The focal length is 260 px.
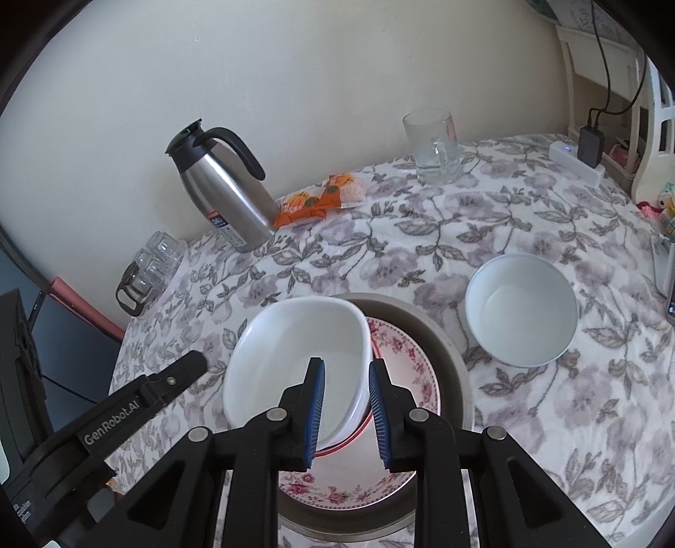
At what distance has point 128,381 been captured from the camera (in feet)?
1.532

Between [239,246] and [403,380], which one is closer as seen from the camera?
[403,380]

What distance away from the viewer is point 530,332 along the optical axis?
20.6cm

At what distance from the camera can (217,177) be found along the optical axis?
0.379 m

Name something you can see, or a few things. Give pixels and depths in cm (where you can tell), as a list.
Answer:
- brushed-metal jug (220, 189): 39.2 cm
- floral plate (400, 361): 22.5 cm
- clear glass mug (430, 146)
- grey dish (456, 358): 18.5 cm
- glossy white bowl (521, 310): 21.5 cm
- soft printed tablecloth (485, 224): 30.4 cm

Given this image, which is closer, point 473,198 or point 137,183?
point 473,198

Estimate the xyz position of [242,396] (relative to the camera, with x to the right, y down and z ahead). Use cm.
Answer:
(-7.5, 7.5, 17.5)

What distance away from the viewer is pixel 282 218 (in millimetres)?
446

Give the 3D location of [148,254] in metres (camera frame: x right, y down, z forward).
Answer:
(-0.540, -0.120, 0.568)

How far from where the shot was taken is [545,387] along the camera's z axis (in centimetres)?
18.3

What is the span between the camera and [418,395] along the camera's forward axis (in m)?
0.205

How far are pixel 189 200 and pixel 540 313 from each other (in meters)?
0.777

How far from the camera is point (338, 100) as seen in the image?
40.7 centimetres

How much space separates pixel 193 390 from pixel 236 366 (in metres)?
0.264

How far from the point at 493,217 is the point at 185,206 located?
0.728m

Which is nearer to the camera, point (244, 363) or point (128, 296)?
point (244, 363)

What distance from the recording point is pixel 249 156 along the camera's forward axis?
0.356m

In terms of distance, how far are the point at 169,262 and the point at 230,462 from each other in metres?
0.697
